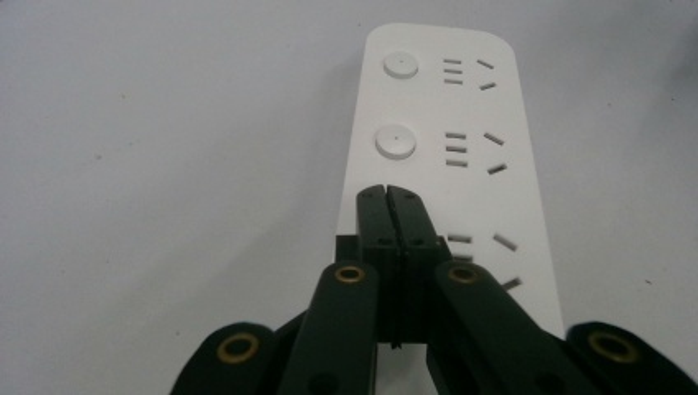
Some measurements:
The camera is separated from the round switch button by 13 centimeters.
